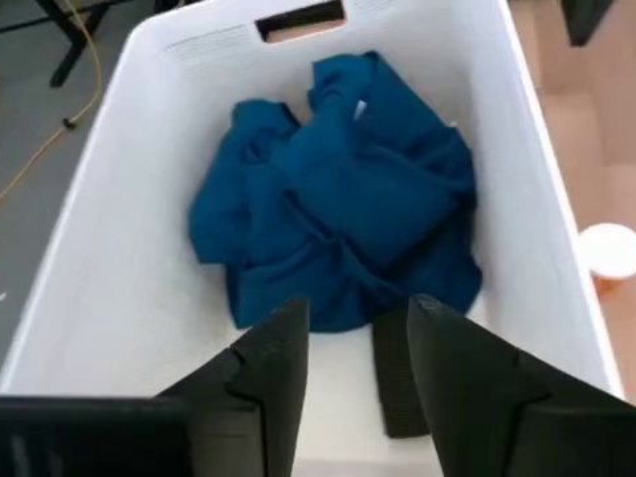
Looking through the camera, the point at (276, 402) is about 2.6 inches away.
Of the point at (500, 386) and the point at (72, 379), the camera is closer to the point at (500, 386).
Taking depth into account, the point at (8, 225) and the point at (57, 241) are 83.9 inches apart.
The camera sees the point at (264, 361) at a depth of 2.7 inches.
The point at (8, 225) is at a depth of 77.4 inches.
